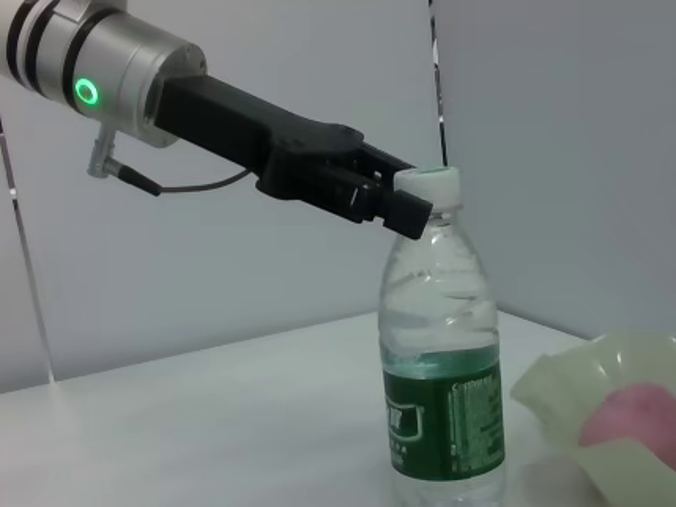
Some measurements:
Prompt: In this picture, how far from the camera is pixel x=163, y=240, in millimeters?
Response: about 871mm

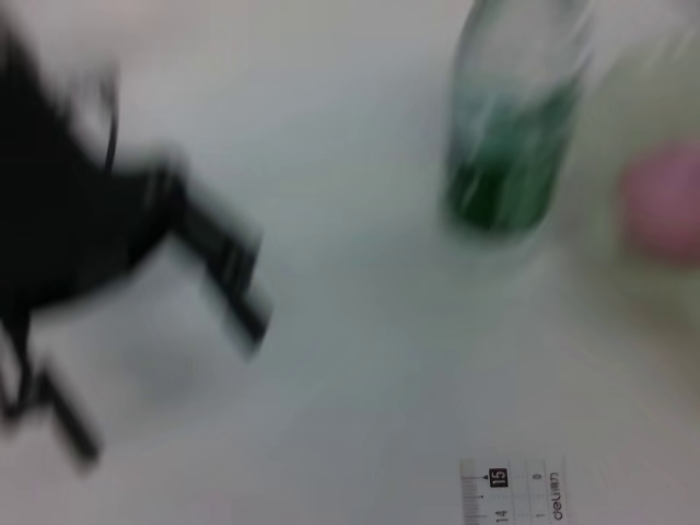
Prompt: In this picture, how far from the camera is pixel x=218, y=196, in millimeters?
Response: about 435mm

